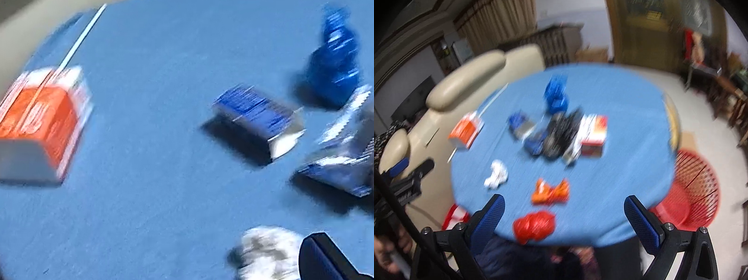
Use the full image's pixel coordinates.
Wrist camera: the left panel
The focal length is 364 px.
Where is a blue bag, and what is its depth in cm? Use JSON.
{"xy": [336, 57], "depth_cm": 36.4}
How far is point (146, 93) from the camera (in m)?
0.49
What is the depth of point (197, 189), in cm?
35.1
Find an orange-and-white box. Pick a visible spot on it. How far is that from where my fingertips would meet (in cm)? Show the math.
Where the fingertips would meet: at (141, 226), depth ≈ 13.1 cm
Orange-and-white box: at (39, 128), depth ≈ 34.8 cm
Forward = object depth - fingertip depth = 34.8 - 13.1 = 21.7 cm
Right of the fingertips ≈ -10.1 cm
Down from the fingertips ≈ -3.8 cm
Straight-line distance = sqrt(forward^2 + right^2 + down^2) = sqrt(21.7^2 + (-10.1)^2 + (-3.8)^2) = 24.2 cm
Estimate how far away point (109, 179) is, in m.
0.38
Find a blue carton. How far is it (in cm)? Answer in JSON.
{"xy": [256, 119], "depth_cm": 35.5}
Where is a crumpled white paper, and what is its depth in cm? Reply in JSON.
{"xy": [265, 264], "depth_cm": 25.4}
